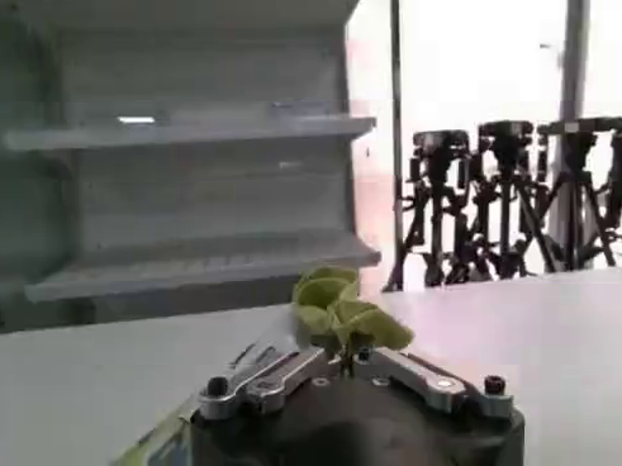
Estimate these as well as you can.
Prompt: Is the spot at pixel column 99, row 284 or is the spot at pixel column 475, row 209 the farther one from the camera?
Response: Probably the spot at pixel column 475, row 209.

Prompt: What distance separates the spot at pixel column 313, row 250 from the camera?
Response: I'd say 1.22 meters.

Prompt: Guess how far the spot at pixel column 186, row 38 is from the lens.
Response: Its depth is about 1.35 meters.

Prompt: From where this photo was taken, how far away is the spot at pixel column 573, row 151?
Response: It's about 1.42 meters away.

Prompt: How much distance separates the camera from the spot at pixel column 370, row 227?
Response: I'd estimate 1.54 meters.

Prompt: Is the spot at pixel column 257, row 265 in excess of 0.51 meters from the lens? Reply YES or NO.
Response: YES

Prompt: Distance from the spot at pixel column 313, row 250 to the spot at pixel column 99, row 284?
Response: Best guess: 0.57 meters.

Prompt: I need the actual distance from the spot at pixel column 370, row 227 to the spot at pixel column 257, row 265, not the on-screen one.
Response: About 0.57 meters.

